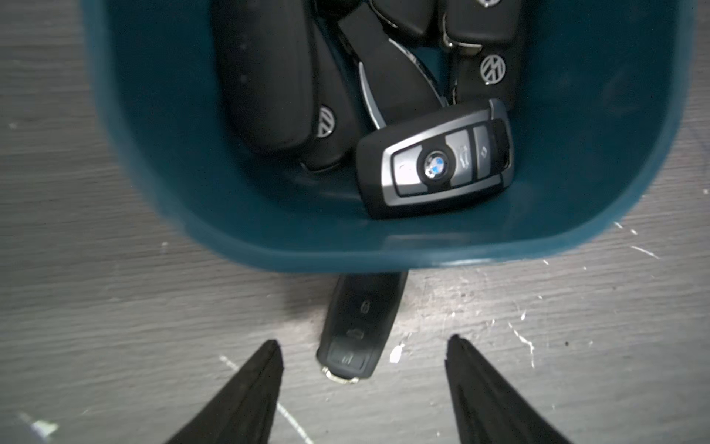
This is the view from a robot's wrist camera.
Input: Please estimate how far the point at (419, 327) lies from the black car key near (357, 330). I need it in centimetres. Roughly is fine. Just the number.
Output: 4
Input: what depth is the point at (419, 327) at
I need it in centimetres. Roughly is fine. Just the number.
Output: 14
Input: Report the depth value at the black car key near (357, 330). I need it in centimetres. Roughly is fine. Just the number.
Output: 12
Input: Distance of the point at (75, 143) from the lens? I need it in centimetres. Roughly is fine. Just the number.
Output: 12
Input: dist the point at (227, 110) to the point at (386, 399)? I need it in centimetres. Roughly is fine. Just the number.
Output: 16
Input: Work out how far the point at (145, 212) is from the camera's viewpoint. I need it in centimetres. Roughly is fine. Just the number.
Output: 12
